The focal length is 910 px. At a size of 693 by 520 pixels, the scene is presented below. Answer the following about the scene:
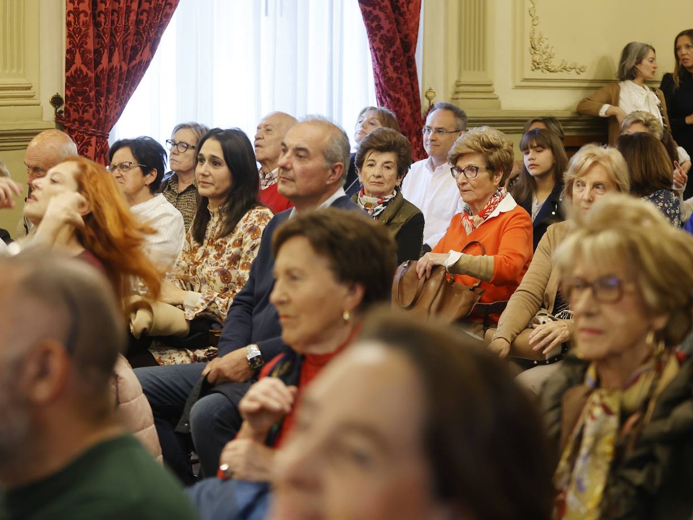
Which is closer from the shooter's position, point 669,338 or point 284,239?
point 669,338

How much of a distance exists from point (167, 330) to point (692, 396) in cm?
213

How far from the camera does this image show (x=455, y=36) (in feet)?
23.7

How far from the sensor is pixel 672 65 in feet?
26.0

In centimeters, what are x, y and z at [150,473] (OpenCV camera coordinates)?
(-28, 30, 129)

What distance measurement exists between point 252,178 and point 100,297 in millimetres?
2700

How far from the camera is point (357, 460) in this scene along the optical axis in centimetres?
84

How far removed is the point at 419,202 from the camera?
5444 mm

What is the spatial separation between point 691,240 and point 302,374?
0.92 m

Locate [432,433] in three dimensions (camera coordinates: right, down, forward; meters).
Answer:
(0.08, 0.16, 0.85)

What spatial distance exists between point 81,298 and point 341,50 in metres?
6.03

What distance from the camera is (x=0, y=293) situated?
1.31 meters

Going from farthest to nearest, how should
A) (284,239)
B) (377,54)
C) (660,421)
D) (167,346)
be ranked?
1. (377,54)
2. (167,346)
3. (284,239)
4. (660,421)

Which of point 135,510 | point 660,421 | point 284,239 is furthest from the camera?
point 284,239

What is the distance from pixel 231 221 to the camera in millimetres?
3817

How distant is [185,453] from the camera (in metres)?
3.28

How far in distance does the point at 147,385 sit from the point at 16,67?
11.2 ft

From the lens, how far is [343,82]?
23.5ft

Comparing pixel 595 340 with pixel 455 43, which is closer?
pixel 595 340

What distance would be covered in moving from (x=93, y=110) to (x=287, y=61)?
1.61m

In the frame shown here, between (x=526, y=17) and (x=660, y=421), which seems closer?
(x=660, y=421)

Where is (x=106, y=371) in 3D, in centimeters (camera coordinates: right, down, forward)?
(-35, 16, 134)

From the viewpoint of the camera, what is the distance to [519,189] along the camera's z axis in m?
4.85
